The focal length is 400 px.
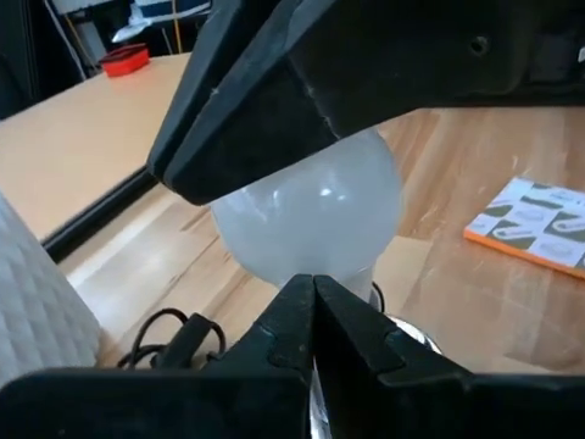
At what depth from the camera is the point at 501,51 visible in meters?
0.086

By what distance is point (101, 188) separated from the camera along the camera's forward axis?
0.488 m

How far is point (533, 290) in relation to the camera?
9.22 inches

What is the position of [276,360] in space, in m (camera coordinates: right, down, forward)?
(-0.003, 0.022, 0.060)

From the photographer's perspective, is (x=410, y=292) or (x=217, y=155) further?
(x=410, y=292)

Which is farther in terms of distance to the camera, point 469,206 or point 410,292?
point 469,206

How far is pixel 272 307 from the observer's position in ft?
0.266

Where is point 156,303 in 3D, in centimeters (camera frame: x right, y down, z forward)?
(-10.2, 6.3, 28.8)

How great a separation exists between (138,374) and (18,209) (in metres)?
0.580

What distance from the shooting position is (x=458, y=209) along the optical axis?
30.6cm

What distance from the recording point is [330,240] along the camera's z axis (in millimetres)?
115

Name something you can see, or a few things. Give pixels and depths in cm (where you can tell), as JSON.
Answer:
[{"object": "black cord", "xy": [174, 335]}, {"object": "frosted-white lightbulb", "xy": [315, 214], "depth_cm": 11.2}]

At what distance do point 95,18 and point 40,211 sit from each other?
4026 mm

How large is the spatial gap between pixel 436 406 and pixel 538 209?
0.284m

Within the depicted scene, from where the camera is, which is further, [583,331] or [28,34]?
[28,34]

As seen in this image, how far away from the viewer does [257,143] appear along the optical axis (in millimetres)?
95

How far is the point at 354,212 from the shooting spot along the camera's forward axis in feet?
0.371

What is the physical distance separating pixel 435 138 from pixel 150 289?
0.301 meters
